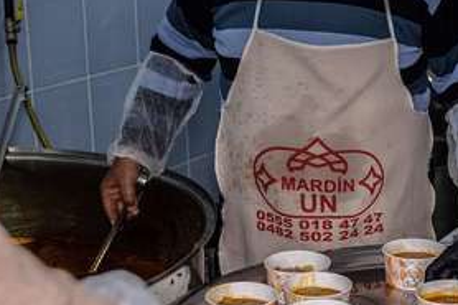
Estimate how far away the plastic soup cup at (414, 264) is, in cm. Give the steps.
Edge pixels: (381, 248), (443, 248)
Real size ~ 11.1 cm
Size in pixels = 443 - 381 = 62 px
Focal length ~ 1080 px
Depth = focal length * real size / size in pixels = 1080 * 11.1 / 62 = 193.4 cm
